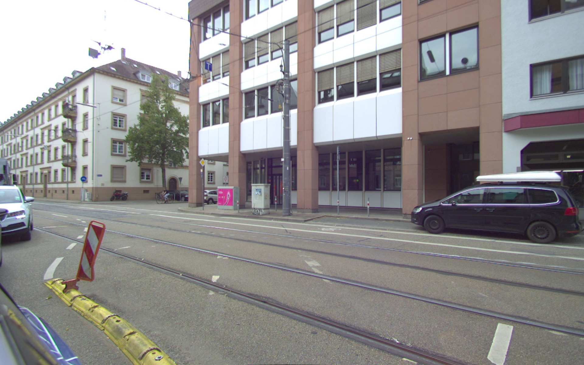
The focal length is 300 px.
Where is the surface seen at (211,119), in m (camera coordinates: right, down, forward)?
(-5.79, -4.62, 23.15)

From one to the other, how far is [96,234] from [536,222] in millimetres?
13543

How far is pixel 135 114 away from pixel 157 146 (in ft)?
29.4

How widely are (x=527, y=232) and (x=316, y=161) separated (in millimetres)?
10142

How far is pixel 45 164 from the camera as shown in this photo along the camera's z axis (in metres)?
48.3

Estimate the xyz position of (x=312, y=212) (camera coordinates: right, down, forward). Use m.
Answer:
(1.39, 1.67, 16.82)

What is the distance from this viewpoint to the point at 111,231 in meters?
10.6

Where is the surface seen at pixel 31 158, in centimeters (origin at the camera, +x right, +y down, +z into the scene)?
(-4594, -409, 5437)

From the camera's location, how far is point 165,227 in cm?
1181

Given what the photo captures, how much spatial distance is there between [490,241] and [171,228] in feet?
35.2

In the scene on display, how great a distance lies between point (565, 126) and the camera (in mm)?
10376

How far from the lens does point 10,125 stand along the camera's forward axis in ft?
211

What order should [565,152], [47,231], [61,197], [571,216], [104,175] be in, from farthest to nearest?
1. [61,197]
2. [104,175]
3. [565,152]
4. [47,231]
5. [571,216]

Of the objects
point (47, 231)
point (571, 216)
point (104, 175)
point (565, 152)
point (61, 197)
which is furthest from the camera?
point (61, 197)

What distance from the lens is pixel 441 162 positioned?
16348mm

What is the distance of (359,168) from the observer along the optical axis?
69.6 ft

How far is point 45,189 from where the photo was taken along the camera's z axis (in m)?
48.7

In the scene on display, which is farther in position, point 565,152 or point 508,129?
point 565,152

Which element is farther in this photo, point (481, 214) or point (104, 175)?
point (104, 175)

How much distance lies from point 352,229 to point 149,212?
14727 millimetres

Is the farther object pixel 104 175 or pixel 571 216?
pixel 104 175

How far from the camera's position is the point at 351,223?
13.5m

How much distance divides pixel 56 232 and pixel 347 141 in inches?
504
